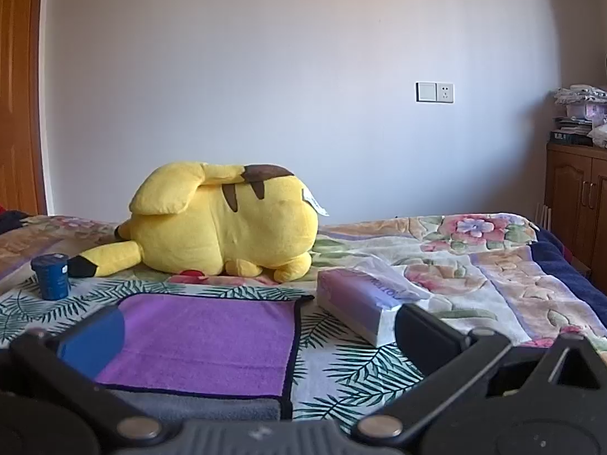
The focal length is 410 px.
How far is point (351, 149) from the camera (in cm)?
173.6
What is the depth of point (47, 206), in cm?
197.9
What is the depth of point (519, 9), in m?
1.46
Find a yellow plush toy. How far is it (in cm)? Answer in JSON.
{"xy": [209, 219], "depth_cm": 79.3}
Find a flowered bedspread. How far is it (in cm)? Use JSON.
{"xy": [479, 274], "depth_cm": 72.9}
